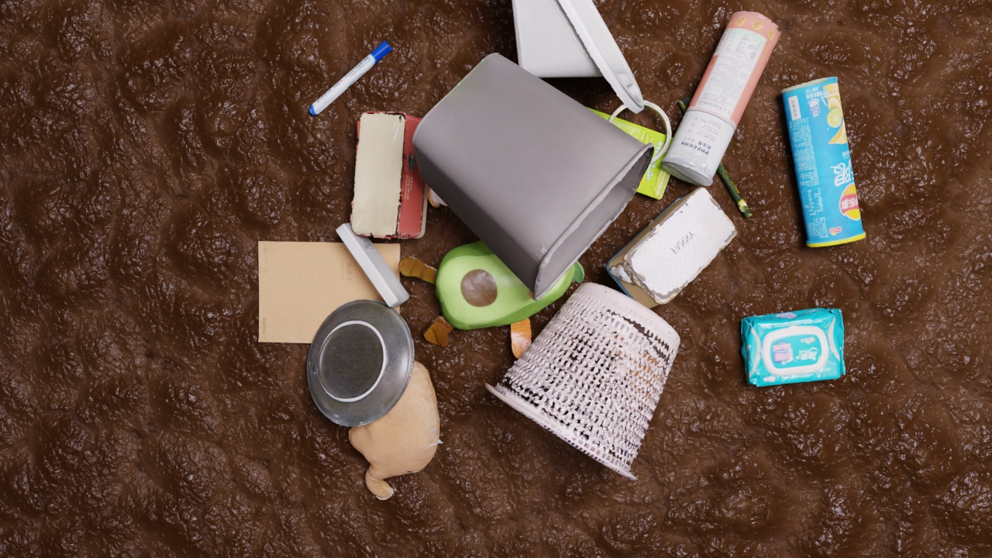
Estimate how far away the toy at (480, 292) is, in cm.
97.6
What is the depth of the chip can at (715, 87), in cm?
91.9
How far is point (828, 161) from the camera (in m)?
0.90
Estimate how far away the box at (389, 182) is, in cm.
96.4
